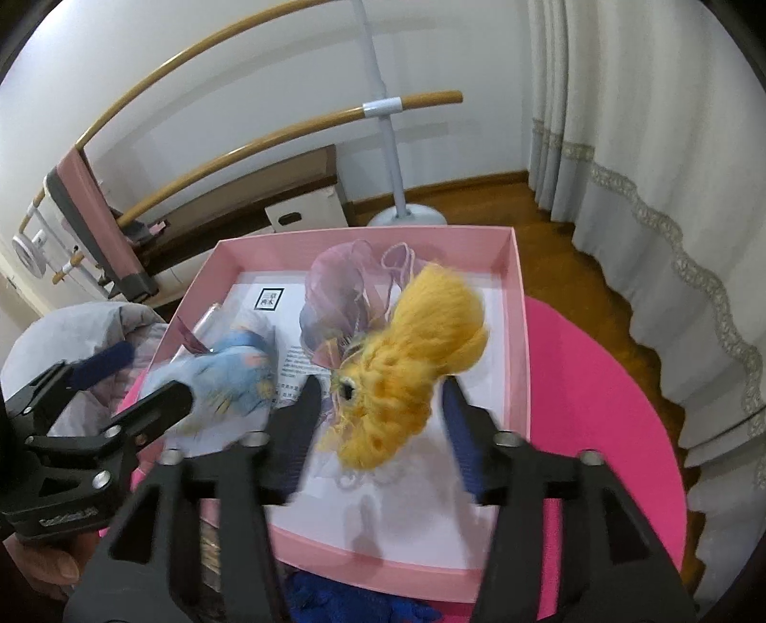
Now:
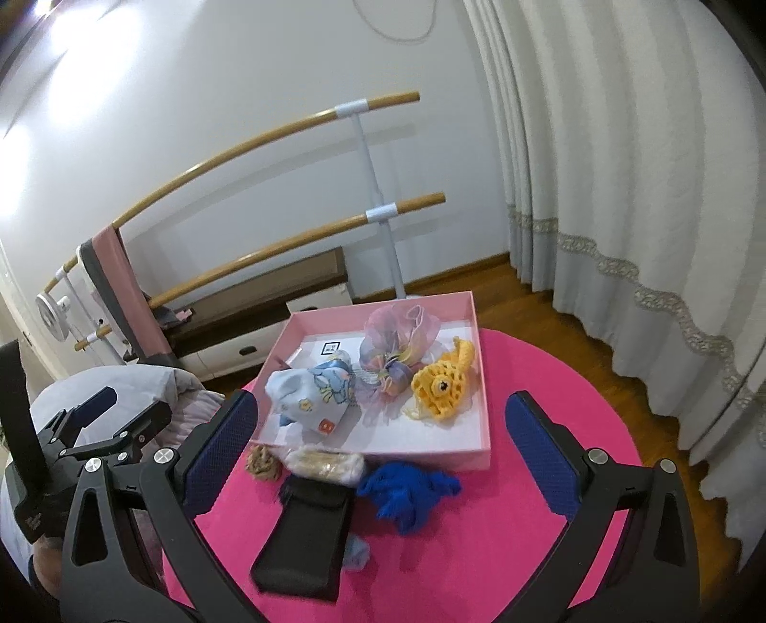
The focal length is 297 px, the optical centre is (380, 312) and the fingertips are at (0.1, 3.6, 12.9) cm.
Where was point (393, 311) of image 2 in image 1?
[353, 253]
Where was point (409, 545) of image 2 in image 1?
out of view
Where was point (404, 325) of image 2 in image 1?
[377, 279]
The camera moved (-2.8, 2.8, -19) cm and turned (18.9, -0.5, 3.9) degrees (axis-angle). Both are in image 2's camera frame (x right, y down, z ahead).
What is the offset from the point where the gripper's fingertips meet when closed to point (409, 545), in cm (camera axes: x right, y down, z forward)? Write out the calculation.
In image 1: out of view, so can't triangulate
Depth: about 20.9 cm
Right of the camera: about 2.6 cm
Down from the camera: about 21.2 cm
Offset = (right, down, depth) - fingertips = (2.6, 21.2, 20.9) - (0.1, 3.6, 12.9) = (2.5, 17.6, 8.0) cm
Would closing now pinch that exact spot? no
